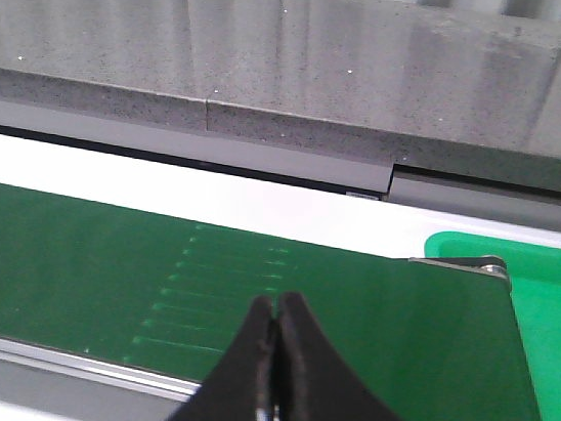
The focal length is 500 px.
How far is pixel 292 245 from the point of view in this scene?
41.3 centimetres

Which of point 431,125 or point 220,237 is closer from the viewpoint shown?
point 220,237

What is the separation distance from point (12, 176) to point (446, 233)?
0.476m

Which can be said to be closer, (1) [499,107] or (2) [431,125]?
(2) [431,125]

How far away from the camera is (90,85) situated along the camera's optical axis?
1.894 ft

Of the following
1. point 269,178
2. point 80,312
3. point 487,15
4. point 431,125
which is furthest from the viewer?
point 487,15

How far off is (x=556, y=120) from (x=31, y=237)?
577 millimetres

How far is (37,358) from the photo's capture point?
31.9 cm

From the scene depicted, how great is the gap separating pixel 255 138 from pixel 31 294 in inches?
11.95

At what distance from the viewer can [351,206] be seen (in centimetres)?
58.4

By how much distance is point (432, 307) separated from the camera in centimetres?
36.9

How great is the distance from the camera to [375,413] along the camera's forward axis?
0.224 ft

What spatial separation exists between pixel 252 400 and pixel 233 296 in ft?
0.963

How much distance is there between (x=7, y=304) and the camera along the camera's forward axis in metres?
0.338

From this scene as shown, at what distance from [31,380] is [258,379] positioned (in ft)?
1.058

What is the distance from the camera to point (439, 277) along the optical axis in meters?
0.398

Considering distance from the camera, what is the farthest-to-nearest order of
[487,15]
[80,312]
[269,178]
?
[487,15]
[269,178]
[80,312]

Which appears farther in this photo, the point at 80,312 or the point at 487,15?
the point at 487,15

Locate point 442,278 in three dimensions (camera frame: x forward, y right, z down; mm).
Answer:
(397, 126, 52)

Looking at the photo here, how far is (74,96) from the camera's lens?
590 mm

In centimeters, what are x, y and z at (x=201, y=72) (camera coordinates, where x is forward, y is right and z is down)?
(62.9, -10.0, -17.4)

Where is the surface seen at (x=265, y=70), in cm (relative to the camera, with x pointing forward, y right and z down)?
(65.7, -1.9, -18.4)

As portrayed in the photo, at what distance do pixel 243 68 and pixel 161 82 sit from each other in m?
0.118
